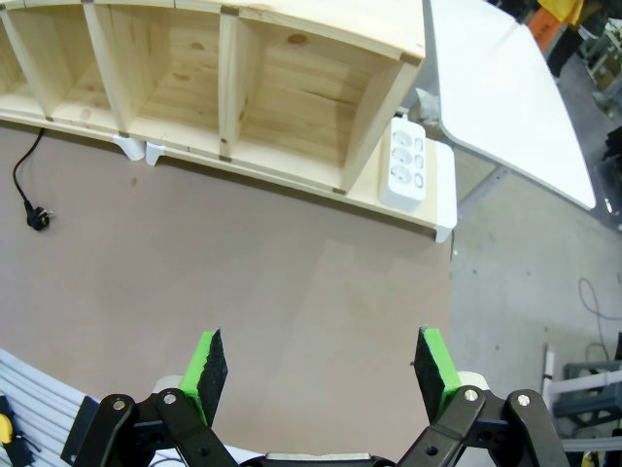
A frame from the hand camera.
**Where along the depth axis is the white side table located at x=505, y=88, counting from the camera?
A. 208.3 cm B. 96.0 cm C. 141.4 cm**
B. 96.0 cm

**The white side table located at x=505, y=88 to the spot at pixel x=381, y=438, how far?
A. 108.3 cm B. 71.4 cm**
A. 108.3 cm

**What's the depth to the spot at pixel x=610, y=189?
A. 111.5 cm B. 240.1 cm**
B. 240.1 cm

**Report the depth value at the spot at pixel x=218, y=285.
A. 51.7 cm B. 107.4 cm**
A. 51.7 cm

**From the camera, how far is the spot at pixel x=51, y=275?
A. 45.8 cm B. 78.6 cm**
A. 45.8 cm

**How far apart, point to point, are the spot at pixel x=51, y=275 and the spot at pixel x=610, y=189?
A. 601.2 cm B. 379.9 cm**
B. 379.9 cm

**Can you measure the spot at pixel x=218, y=285 to the spot at pixel x=212, y=155?
A. 20.5 cm B. 9.7 cm**
A. 20.5 cm

